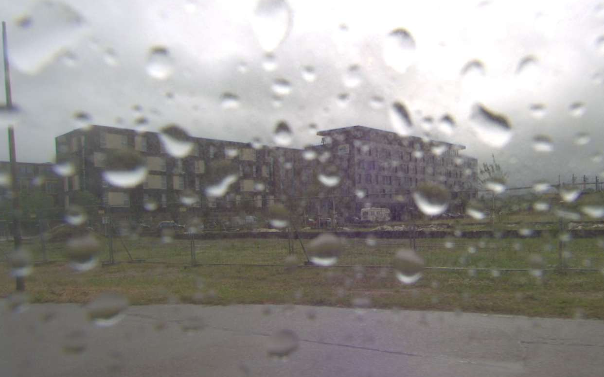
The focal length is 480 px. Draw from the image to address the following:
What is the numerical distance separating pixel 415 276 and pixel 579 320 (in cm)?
546

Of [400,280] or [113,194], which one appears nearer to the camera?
[400,280]

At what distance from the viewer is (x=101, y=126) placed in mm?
81084

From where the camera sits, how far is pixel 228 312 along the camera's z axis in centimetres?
755

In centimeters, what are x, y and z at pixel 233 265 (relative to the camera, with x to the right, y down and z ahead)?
(-206, 227, 1483)

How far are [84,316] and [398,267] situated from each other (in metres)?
7.47

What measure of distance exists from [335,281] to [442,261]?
12.8 ft

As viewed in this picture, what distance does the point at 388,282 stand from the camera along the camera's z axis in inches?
390

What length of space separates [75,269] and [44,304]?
6.98 metres

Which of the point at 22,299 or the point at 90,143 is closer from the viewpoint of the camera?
the point at 22,299

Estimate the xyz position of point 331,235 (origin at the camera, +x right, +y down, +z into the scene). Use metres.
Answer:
(2.22, 3.35, 34.97)

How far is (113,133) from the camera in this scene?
82130 mm

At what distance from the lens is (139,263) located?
16662mm

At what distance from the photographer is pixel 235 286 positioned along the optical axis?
32.1ft

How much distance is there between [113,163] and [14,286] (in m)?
74.5

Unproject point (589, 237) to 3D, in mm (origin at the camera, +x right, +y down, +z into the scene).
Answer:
(15072, 2411, 23277)

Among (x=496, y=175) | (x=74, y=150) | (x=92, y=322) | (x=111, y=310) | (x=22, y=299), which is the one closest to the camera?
(x=92, y=322)

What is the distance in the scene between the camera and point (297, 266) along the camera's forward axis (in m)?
13.3

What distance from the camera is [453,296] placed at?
745cm

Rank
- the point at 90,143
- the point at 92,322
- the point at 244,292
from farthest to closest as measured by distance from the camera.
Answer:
the point at 90,143 > the point at 244,292 > the point at 92,322

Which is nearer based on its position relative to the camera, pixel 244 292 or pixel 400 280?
pixel 244 292

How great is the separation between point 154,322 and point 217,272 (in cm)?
596

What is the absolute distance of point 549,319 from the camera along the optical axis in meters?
5.57
